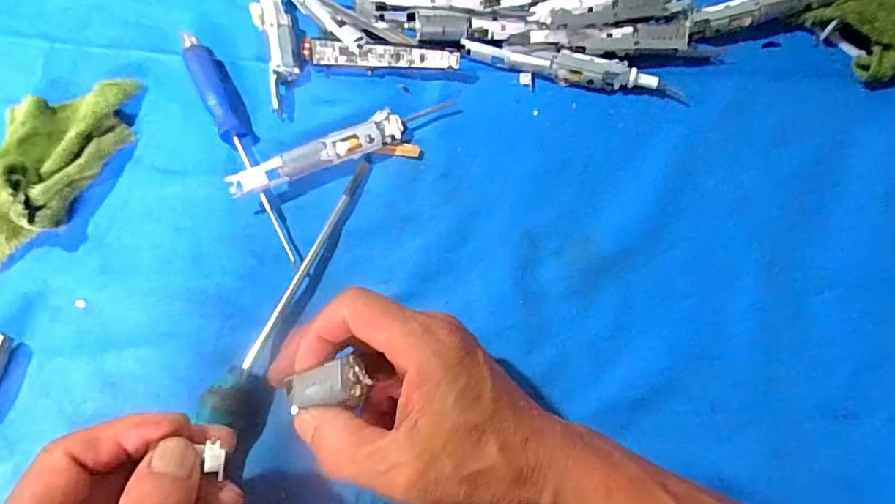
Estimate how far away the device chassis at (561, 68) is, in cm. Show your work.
Opposite edges: (462, 45), (661, 85)
True size parallel to the image plane ≈ 13.8 cm
Apparent size = √((661 − 462)² + (85 − 45)²) = 203 px
Focal length ≈ 550 px
Depth = focal length × true size / apparent size = 550 × 13.8 / 203 = 37.4 cm
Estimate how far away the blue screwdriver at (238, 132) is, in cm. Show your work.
Opposite edges: (185, 32), (300, 262)
True size parallel to the image plane ≈ 16.9 cm
Apparent size = √((300 − 185)² + (262 − 32)²) = 257 px
Depth = focal length × true size / apparent size = 550 × 16.9 / 257 = 36.2 cm
